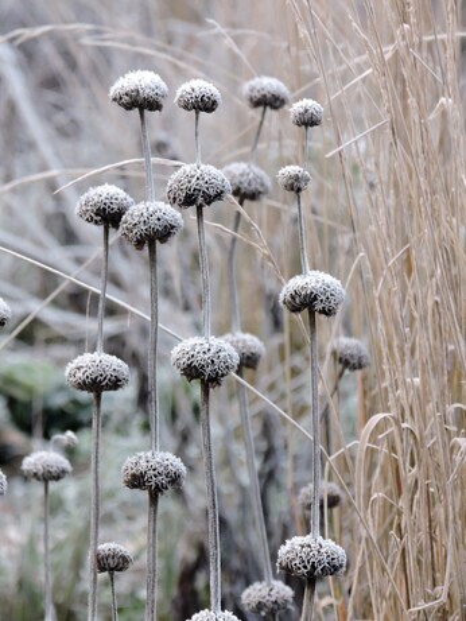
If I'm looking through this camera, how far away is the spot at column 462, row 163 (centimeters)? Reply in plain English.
The distance between the camera and the spot at column 462, row 163 comes out to 115.4 cm.
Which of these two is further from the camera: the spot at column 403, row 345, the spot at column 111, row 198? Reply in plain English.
When the spot at column 403, row 345 and the spot at column 111, row 198 are compared by camera distance, the farther is the spot at column 403, row 345.
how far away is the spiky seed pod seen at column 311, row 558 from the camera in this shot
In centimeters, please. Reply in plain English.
In this image, the depth of the spiky seed pod seen at column 311, row 558 is roughly 97.3 cm.
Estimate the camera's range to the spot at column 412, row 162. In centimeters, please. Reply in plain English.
Seen from the camera, the spot at column 412, row 162 lies at a depth of 111.3 cm.
